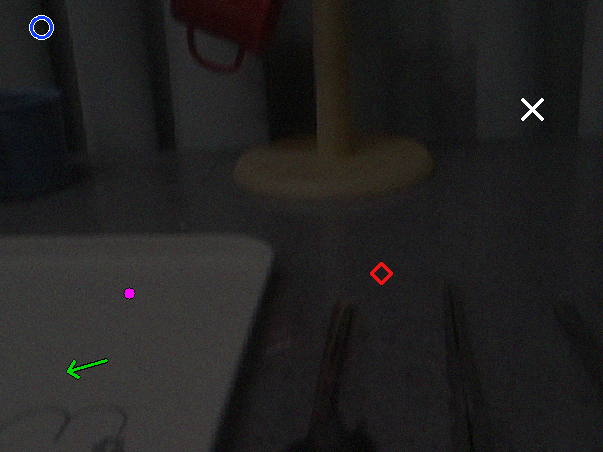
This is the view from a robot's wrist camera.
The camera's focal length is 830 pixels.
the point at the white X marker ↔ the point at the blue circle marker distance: 41.3 centimetres
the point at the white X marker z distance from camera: 69.4 centimetres
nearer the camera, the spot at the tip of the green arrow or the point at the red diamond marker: the spot at the tip of the green arrow
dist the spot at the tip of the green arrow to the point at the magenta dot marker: 8.0 centimetres
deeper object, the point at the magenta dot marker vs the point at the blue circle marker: the point at the blue circle marker
